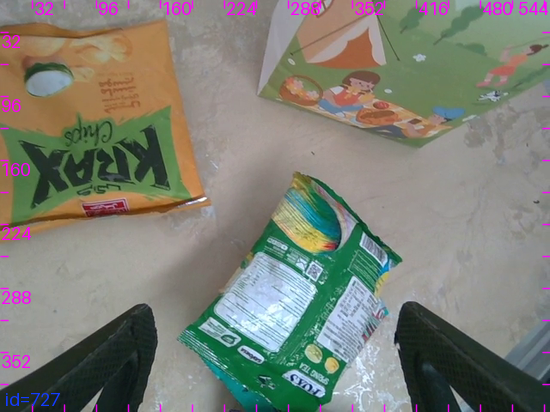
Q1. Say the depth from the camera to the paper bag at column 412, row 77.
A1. 270 millimeters.

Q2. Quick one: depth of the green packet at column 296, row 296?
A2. 248 millimeters.

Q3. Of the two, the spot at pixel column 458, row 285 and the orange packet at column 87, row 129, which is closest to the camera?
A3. The orange packet at column 87, row 129.

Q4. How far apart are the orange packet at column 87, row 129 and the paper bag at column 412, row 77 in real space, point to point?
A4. 261 millimeters.

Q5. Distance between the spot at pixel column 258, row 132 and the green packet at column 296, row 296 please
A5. 173 millimeters.

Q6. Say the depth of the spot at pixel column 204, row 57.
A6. 341 millimeters.

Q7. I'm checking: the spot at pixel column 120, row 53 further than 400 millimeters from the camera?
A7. No.

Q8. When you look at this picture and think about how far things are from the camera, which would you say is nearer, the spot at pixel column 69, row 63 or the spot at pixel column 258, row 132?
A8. The spot at pixel column 69, row 63.

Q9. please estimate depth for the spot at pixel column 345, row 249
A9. 273 millimeters.

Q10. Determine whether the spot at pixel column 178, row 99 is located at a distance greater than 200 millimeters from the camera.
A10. Yes.

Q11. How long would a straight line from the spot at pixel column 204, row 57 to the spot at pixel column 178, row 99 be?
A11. 83 millimeters.

